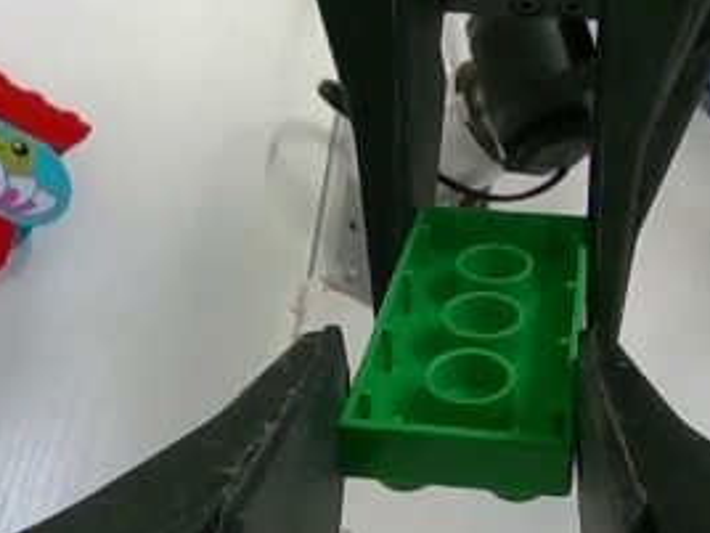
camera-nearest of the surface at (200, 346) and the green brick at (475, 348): the green brick at (475, 348)
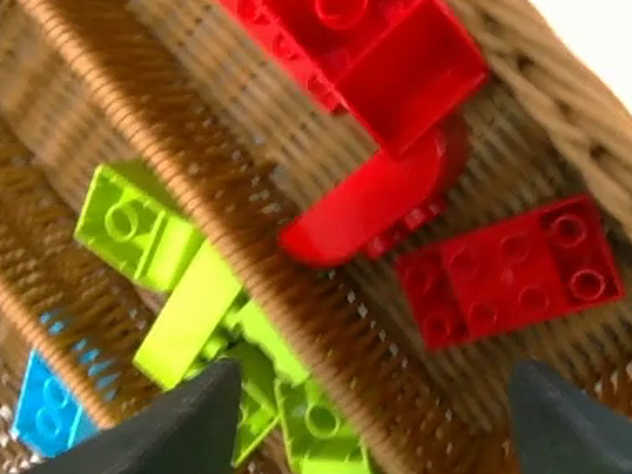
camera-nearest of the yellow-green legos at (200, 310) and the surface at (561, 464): the surface at (561, 464)
